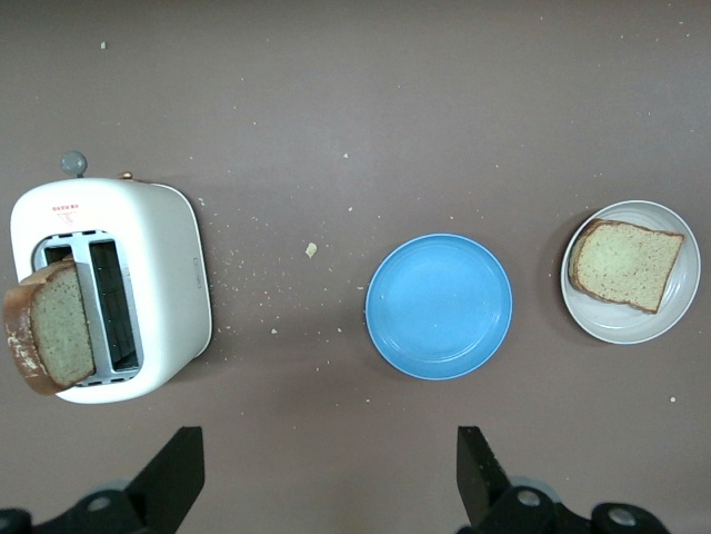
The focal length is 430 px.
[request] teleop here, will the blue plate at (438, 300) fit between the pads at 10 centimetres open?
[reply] No
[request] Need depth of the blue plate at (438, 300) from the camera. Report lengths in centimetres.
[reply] 59.6 centimetres
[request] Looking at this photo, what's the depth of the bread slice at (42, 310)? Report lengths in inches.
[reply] 14.1 inches
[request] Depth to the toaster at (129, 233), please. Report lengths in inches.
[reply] 16.1 inches
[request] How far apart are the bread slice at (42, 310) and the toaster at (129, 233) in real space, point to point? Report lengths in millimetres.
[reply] 98 millimetres
